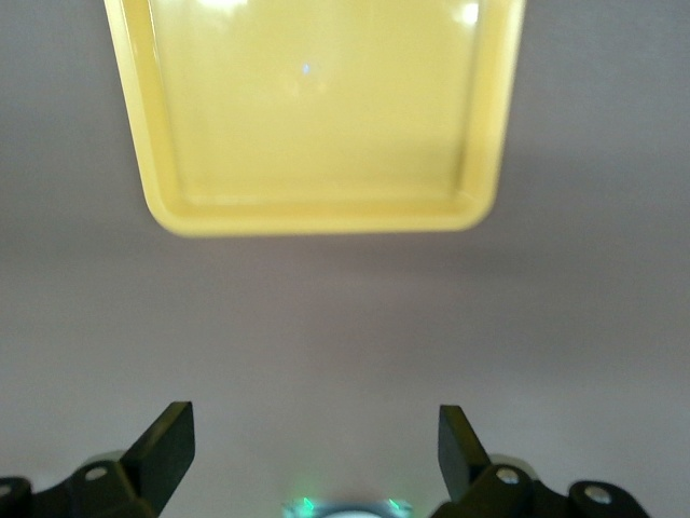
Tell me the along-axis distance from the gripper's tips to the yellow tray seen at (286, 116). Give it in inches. The along-axis distance from the fingertips to the yellow tray seen at (286, 116) works out to 9.9 inches.
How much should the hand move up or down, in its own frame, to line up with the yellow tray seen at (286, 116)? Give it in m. The up/down move of the end effector in its own frame that lines it up with the yellow tray seen at (286, 116) is 0.168 meters up.
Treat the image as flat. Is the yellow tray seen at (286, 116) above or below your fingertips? In the image, the yellow tray seen at (286, 116) is above the fingertips.
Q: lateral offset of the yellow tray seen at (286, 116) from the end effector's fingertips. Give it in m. The left-right offset of the yellow tray seen at (286, 116) with respect to the end effector is 0.045 meters left.
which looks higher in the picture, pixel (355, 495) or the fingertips In the picture, the fingertips appear higher than pixel (355, 495).
